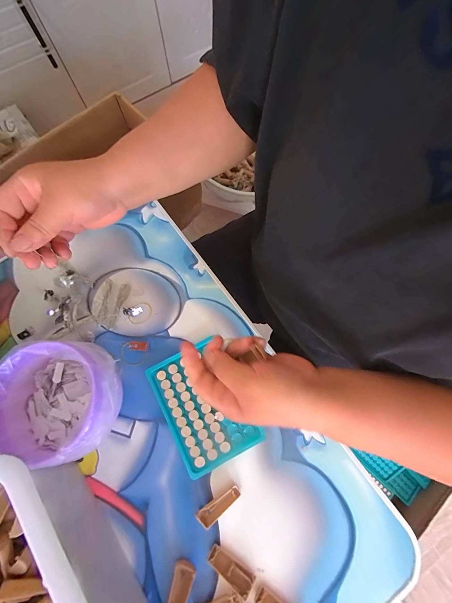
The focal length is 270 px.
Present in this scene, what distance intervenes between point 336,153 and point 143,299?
272 mm

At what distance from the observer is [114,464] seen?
0.31m

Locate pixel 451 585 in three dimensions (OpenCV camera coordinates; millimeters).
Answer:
(564, 709, 680)

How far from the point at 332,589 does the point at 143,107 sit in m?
1.29

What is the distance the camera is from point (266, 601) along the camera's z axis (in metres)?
0.27

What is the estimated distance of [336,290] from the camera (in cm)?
23.3

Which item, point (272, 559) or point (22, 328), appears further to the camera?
point (22, 328)

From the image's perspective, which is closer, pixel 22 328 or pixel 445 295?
pixel 445 295

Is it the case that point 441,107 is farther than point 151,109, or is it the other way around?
point 151,109

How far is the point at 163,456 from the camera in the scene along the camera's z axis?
0.31 m

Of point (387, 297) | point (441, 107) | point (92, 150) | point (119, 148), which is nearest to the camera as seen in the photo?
point (441, 107)

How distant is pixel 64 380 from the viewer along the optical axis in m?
0.30

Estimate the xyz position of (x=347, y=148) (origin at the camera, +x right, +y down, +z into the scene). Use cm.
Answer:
(8.5, -10.7, 19.0)

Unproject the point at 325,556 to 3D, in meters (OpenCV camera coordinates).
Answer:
(0.103, 0.263, 0.281)

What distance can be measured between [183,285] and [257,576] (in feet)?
1.07

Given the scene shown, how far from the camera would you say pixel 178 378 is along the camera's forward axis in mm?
324

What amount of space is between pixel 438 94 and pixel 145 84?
1.09 m

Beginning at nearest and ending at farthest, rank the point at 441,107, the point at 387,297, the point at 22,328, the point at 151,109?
the point at 441,107 → the point at 387,297 → the point at 22,328 → the point at 151,109

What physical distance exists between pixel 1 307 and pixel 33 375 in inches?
5.51

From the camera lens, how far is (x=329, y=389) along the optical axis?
0.22 m

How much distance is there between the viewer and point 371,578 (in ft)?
0.91

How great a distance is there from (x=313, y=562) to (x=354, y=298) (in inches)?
10.99

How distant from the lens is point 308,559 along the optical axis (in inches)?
11.11
